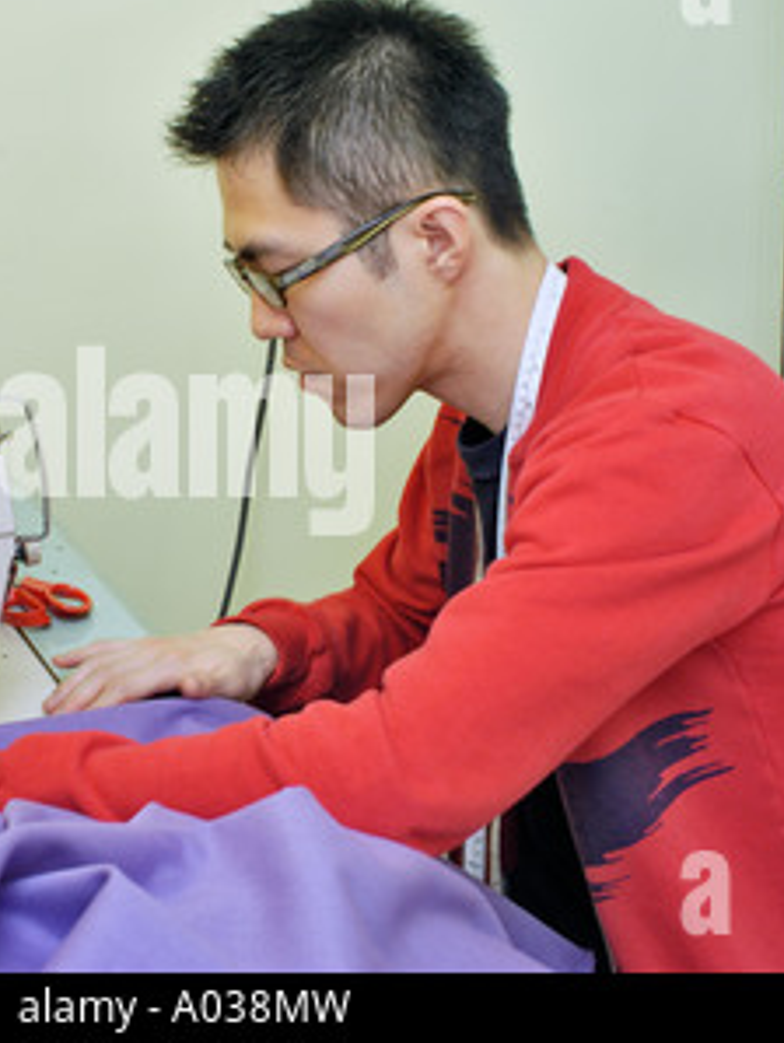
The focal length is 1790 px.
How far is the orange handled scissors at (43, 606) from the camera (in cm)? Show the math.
Edge pixels: (3, 604), (93, 604)
Physical size across the view ≈ 10.5 cm
Apparent size = 93 - 3 = 90 px
Depth = focal length * physical size / apparent size = 1790 * 10.5 / 90 = 208.8 cm
